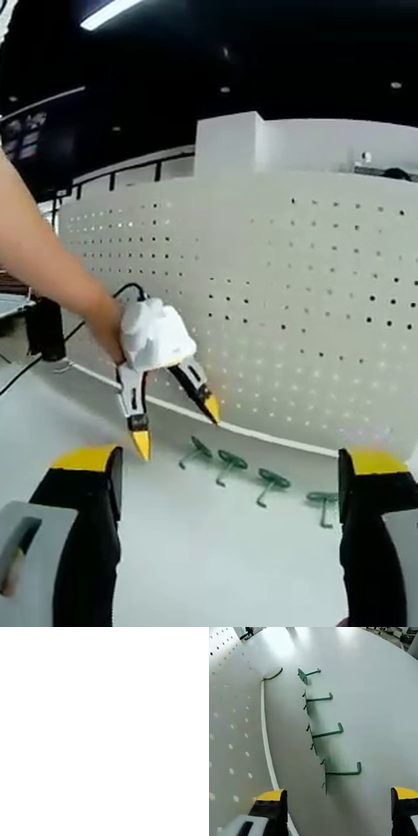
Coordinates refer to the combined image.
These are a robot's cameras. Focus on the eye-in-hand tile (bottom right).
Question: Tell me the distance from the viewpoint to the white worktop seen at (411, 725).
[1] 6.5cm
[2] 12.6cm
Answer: [2]

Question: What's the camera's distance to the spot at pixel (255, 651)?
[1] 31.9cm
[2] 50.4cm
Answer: [2]

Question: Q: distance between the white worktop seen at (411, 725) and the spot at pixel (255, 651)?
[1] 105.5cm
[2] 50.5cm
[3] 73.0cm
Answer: [3]

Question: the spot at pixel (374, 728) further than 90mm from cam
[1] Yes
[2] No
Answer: [1]

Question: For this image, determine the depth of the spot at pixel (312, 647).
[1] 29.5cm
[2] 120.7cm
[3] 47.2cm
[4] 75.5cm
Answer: [1]

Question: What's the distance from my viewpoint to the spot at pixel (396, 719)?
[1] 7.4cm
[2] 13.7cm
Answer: [2]

